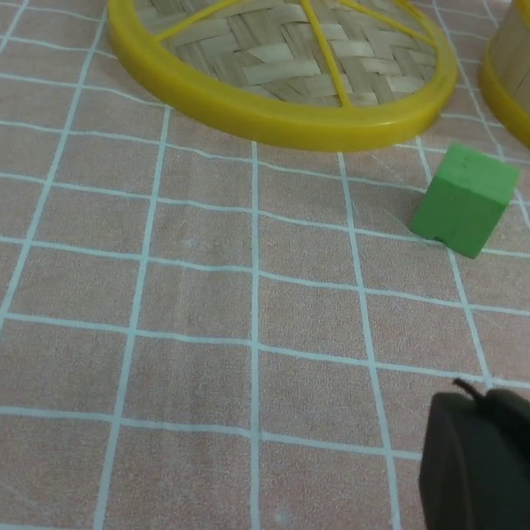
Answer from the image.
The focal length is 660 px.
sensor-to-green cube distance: 31 centimeters.
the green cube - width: 4 centimeters.
